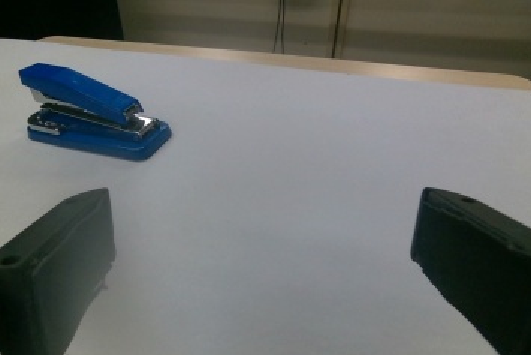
Is the blue stapler small enough across to fit a 2.7 centimetres opening?
1. No
2. Yes
1

Range to the blue stapler?
1. 27.4 centimetres
2. 13.7 centimetres
1

